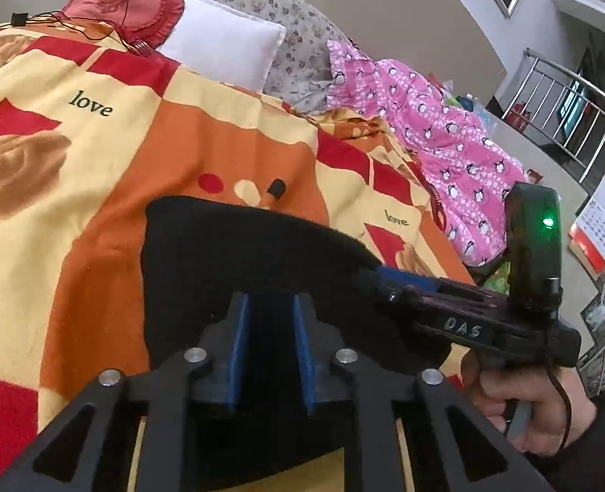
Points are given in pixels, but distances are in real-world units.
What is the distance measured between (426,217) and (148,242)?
54.0cm

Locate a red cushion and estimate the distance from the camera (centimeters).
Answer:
(123, 3), 48.1 centimeters

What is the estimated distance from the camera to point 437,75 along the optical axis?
4.791ft

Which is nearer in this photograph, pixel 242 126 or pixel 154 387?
pixel 154 387

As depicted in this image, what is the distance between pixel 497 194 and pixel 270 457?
3.392 feet

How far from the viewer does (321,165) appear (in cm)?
40.8

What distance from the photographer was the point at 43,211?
12.3 cm

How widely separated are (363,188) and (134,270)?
385 mm

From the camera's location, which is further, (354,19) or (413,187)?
(354,19)

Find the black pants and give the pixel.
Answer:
[248, 258]

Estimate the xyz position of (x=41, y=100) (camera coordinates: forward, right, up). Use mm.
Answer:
(169, -266, 148)

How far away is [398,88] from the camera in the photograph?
47.08 inches

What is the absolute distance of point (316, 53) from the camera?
0.925 meters

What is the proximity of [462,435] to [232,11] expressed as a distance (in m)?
1.069

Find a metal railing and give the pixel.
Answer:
(598,133)

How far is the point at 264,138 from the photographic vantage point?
343 mm

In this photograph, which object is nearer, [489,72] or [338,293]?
[338,293]

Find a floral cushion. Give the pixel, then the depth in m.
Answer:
(266, 3), 0.753 m

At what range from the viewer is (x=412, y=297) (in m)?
0.149

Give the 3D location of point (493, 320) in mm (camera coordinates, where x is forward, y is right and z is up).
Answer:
(113, 94, -37)

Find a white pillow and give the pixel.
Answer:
(225, 40)

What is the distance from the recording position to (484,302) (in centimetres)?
13.1
